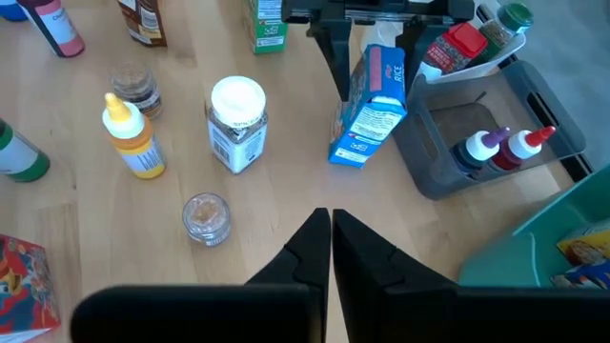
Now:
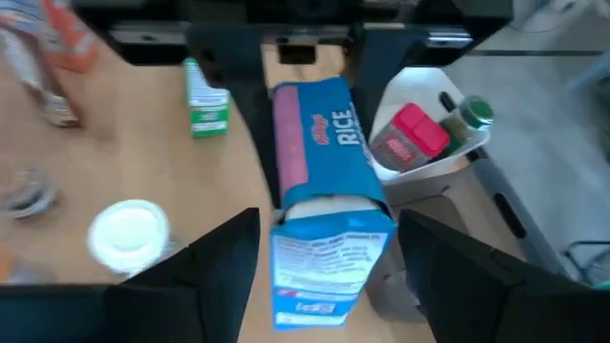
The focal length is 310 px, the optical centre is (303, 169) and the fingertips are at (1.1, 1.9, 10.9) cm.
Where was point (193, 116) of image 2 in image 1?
[259, 30]
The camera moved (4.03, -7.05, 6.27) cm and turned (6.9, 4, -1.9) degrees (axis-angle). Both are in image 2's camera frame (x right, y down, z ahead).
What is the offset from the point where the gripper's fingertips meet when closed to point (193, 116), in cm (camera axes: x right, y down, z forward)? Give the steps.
Match in image 1: (259, 30)
Lens distortion: small
With the camera's turn undone = (259, 30) rotated by (-6.9, -4, 1.9) degrees = (243, 70)
Disparity in x = 243 - 193 = 50 px
Pixels from centre = 243 - 303 = -60 px
Depth = (focal length * move right - pixels from centre * move ahead) / disparity = (310 * 4.03 - (-60) * 6.27) / 50 = (1249.3 - (-376.2)) / 50 = 1625.5 / 50 = 32.5 cm
Right of the camera = (x - centre x) * depth / focal length = (193 - 303) * 32.5 / 310 = -11.5 cm
Down from the camera = (y - centre y) * depth / focal length = (116 - 169) * 32.5 / 310 = -5.6 cm
Offset = (right, down, depth) - fingertips = (-11.5, -5.6, 32.5) - (1.1, 1.9, 10.9) = (-12.6, -7.5, 21.6) cm
Between the fingers? no
